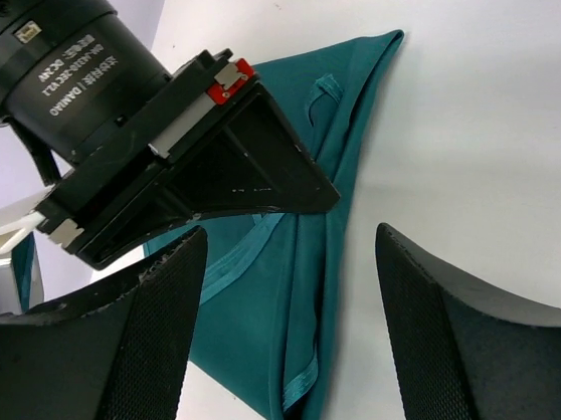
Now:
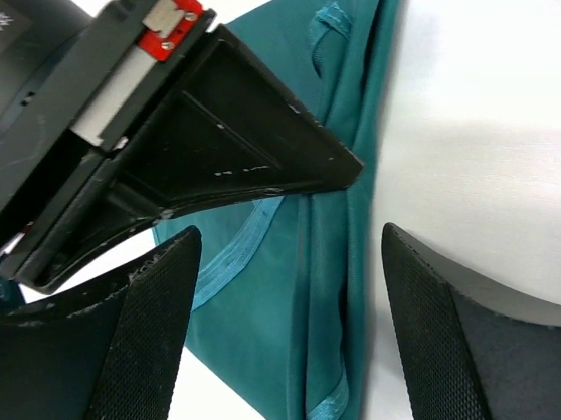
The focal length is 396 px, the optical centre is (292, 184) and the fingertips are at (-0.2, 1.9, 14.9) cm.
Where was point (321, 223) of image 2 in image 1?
[304, 241]
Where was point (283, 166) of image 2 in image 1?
[282, 190]
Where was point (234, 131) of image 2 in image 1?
[254, 159]
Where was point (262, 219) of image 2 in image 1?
[264, 233]
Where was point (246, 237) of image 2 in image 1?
[245, 249]
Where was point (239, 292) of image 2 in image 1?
[229, 300]
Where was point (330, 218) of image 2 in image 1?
[311, 237]
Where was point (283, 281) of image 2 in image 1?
[270, 289]
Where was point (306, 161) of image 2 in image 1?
[299, 188]
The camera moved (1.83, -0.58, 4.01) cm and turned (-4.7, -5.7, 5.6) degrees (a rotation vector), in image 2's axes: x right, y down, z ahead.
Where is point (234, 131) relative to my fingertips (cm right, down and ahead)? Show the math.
Match in image 1: (254, 159)
Lens distortion: small
With the camera's turn undone = (254, 159) rotated by (4.7, 5.7, -5.6) degrees = (289, 128)
Disparity in x = 289 - 234 = 55 px
Pixels from centre = 289 - 292 = -3 px
Depth = (focal length * move right - pixels from centre * move ahead) / disparity = (396 * 1.83 - (-3) * 4.01) / 55 = (724.68 - (-12.03)) / 55 = 736.71 / 55 = 13.4 cm
Right of the camera = (x - centre x) * depth / focal length = (234 - 292) * 13.4 / 396 = -2.0 cm
Down from the camera = (y - centre y) * depth / focal length = (131 - 184) * 13.4 / 396 = -1.8 cm
Offset = (right, down, depth) - fingertips = (-2.0, -1.8, 13.4) - (-0.2, 1.9, 14.9) = (-1.8, -3.7, -1.5) cm
Would closing now pinch that exact spot? no
